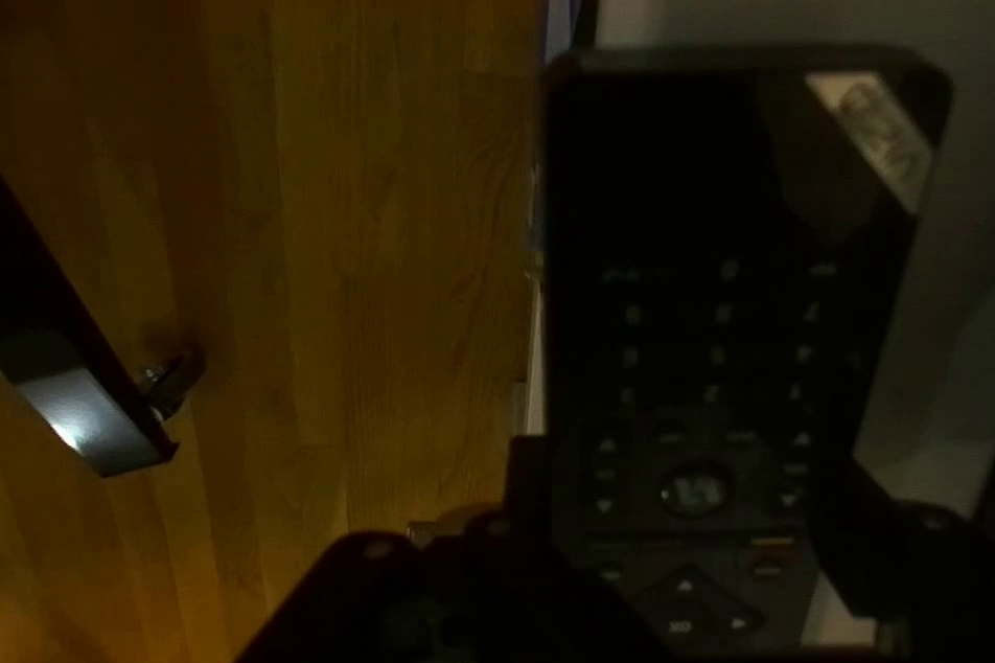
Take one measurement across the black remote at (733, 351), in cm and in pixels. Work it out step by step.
Physical size ≈ 5.6 cm
Edges: (547, 351), (878, 351)
Size in pixels = 878 − 547 = 331 px
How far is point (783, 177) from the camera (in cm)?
11.4
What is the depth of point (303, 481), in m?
0.920
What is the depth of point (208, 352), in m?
0.825
